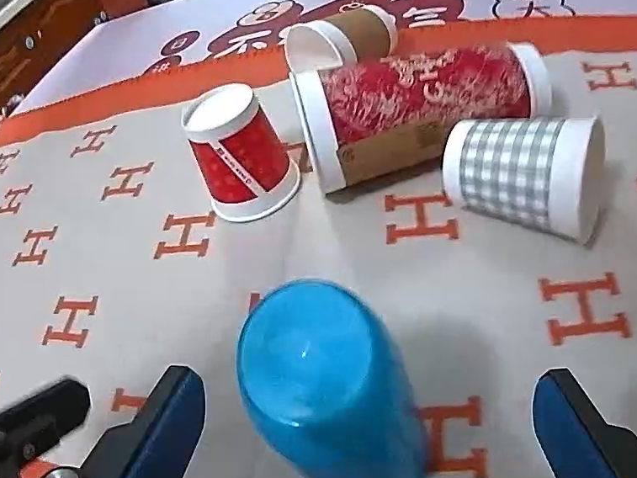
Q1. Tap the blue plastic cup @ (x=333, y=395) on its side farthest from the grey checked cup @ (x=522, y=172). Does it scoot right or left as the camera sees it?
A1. Right.

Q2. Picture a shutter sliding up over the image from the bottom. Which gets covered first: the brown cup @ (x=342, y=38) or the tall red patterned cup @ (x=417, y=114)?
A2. The tall red patterned cup.

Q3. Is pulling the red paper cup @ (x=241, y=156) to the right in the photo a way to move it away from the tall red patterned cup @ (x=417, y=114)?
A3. No.

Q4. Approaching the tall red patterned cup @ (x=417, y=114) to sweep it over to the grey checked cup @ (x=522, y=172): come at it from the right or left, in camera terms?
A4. Left.

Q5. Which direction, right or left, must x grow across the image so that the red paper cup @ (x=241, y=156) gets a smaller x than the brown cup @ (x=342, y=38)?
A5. Right.

